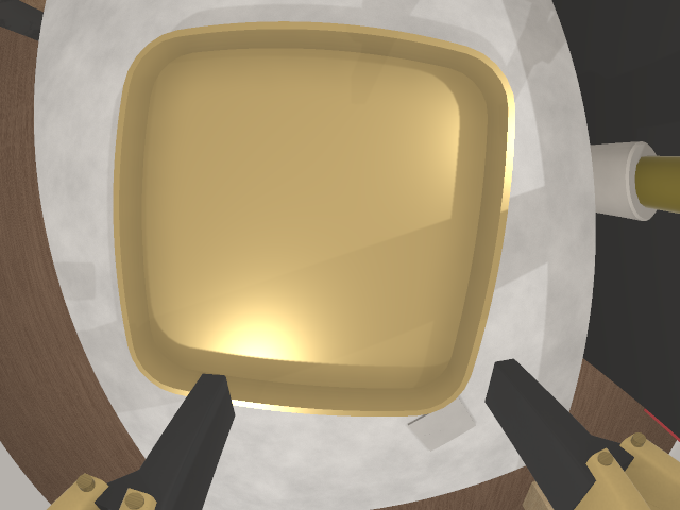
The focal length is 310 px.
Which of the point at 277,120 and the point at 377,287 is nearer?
the point at 277,120

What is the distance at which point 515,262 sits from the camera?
247 millimetres

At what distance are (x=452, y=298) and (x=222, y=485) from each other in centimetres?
36.6

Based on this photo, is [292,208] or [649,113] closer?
[292,208]

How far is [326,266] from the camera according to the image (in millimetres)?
239

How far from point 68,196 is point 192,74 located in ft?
0.577

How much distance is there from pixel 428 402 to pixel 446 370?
3.6 centimetres

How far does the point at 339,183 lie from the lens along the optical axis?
0.739ft

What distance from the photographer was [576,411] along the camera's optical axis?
1.431 metres

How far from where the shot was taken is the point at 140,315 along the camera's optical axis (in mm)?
230

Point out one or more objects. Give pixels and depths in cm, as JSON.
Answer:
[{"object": "tile", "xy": [442, 425], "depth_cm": 28.1}, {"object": "tray", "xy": [311, 214], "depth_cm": 23.0}]

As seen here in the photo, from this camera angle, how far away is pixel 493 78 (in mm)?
183

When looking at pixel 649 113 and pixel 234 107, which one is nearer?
pixel 234 107

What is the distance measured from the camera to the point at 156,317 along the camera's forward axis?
0.245 metres

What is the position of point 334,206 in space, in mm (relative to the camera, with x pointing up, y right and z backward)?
(36, -4, -229)

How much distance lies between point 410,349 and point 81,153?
1.190 feet

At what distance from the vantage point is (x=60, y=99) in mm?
195

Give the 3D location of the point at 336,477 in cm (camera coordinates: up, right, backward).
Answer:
(-26.4, -0.4, -29.9)
